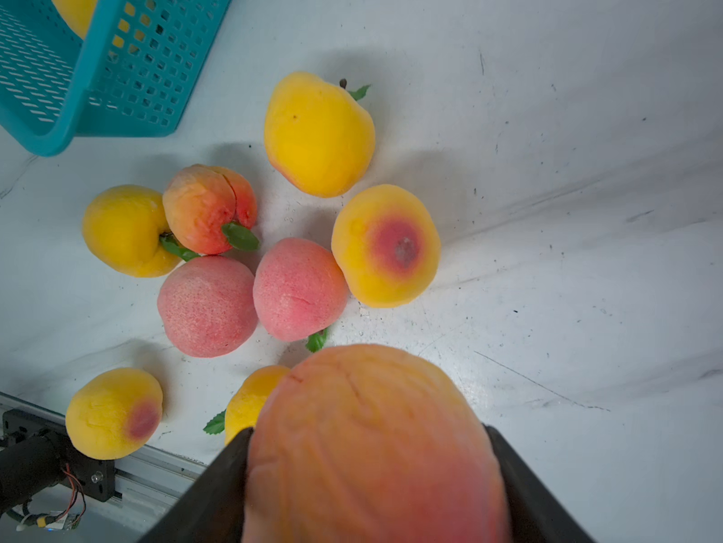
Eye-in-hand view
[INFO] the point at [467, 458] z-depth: 7 cm
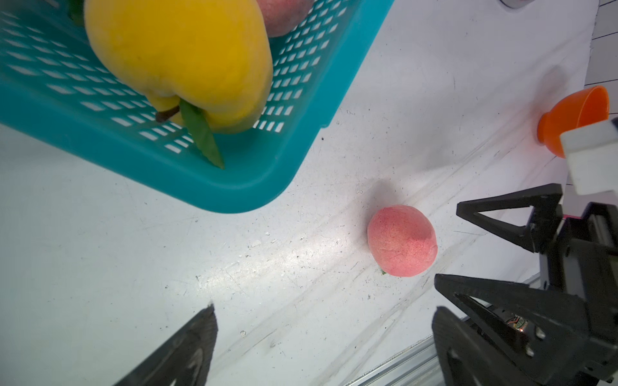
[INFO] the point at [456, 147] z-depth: 31 cm
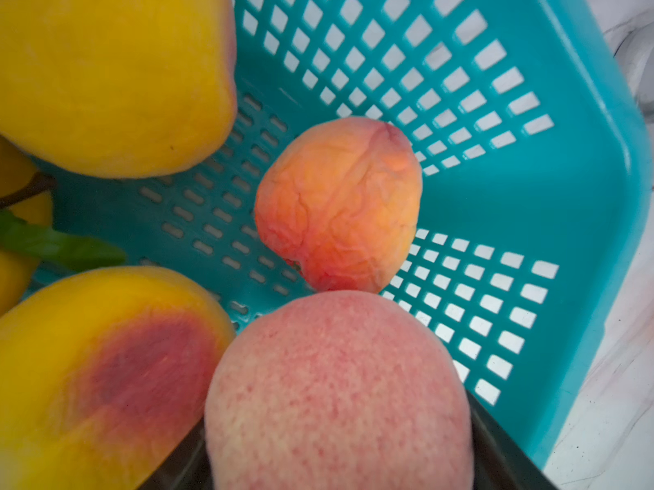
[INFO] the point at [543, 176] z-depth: 11 cm
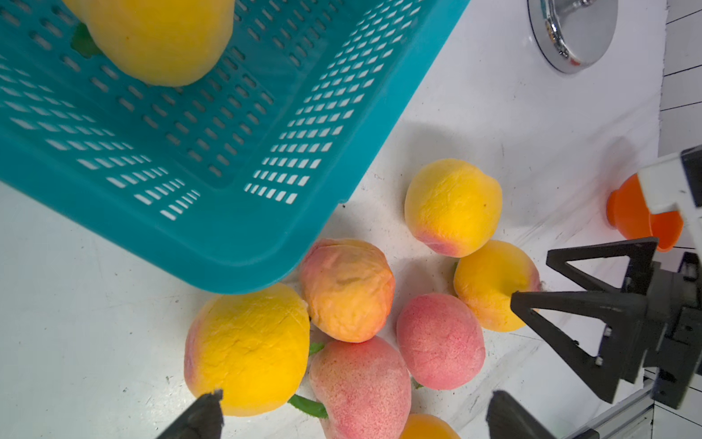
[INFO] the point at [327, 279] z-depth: 19 cm
